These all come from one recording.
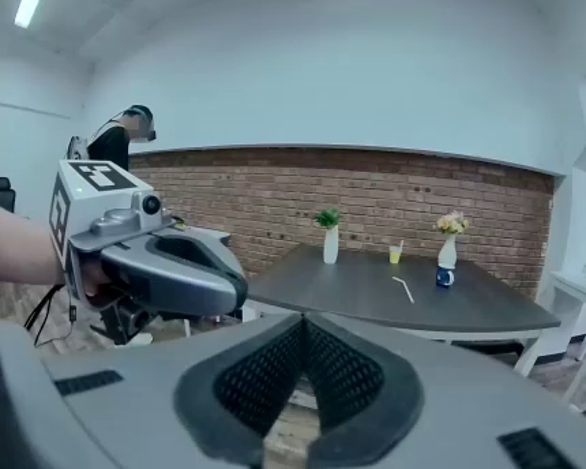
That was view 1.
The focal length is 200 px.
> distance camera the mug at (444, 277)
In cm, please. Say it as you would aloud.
seventy-six centimetres
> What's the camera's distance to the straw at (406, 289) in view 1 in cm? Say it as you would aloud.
seventy-seven centimetres
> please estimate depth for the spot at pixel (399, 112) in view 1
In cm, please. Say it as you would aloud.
one hundred one centimetres
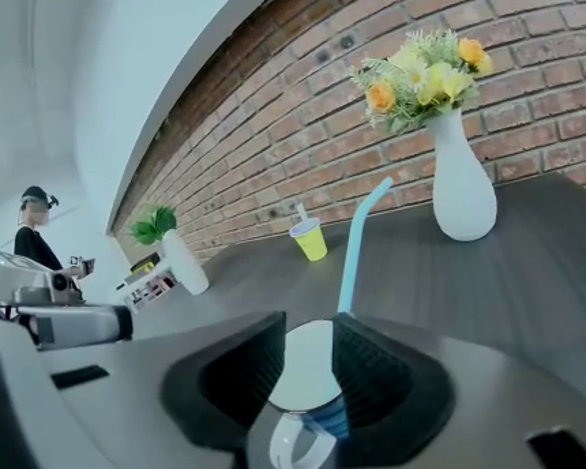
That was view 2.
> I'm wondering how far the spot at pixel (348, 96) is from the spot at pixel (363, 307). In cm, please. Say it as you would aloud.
forty-seven centimetres
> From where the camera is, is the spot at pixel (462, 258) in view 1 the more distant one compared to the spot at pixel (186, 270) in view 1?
yep
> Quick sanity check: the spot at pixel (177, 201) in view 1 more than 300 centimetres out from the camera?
nope
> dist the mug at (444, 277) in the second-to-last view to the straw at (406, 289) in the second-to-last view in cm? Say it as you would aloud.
nineteen centimetres
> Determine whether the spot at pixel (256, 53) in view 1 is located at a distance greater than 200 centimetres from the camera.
nope
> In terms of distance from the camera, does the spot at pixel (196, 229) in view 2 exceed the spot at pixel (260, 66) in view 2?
yep
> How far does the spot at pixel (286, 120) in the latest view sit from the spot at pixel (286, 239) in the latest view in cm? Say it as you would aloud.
thirty-eight centimetres
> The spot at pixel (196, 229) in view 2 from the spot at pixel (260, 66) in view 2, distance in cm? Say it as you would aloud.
ninety-two centimetres
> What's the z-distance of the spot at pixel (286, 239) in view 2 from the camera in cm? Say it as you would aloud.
seventy centimetres
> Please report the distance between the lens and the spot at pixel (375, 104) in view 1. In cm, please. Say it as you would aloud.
one hundred five centimetres
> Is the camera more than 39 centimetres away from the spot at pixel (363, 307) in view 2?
nope
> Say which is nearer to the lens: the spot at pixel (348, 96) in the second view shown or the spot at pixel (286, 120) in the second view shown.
the spot at pixel (348, 96) in the second view shown
